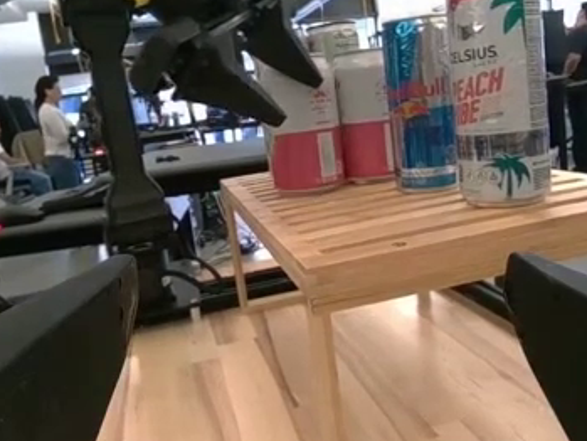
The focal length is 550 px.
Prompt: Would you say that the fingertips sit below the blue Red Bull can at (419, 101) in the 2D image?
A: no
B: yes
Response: B

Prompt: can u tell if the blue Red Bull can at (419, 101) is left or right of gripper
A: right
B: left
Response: A

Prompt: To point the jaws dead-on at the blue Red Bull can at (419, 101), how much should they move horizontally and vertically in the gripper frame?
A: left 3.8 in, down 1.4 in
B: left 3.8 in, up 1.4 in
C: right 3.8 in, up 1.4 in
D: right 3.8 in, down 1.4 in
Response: D

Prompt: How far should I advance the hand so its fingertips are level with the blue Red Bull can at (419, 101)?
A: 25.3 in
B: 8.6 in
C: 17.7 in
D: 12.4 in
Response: D

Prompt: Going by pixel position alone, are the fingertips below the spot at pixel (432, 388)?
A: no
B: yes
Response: A

